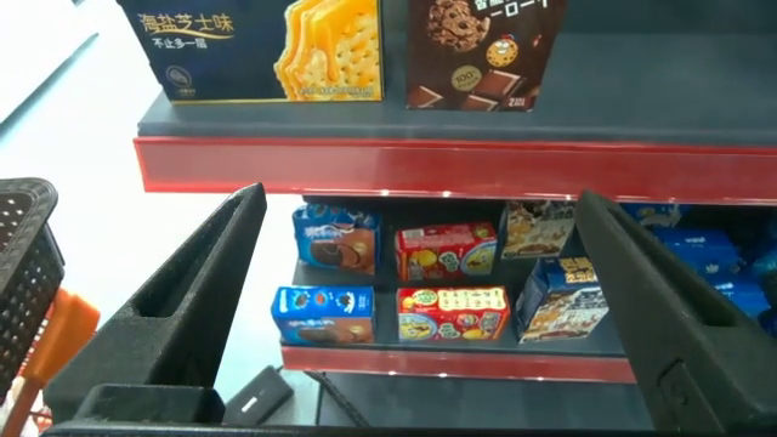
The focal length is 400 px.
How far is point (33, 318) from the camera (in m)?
0.312
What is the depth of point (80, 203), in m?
1.460
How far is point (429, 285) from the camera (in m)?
0.629
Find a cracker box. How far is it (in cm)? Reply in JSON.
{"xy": [443, 313], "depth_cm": 52.4}
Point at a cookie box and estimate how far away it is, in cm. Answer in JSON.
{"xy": [322, 315], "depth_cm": 51.5}
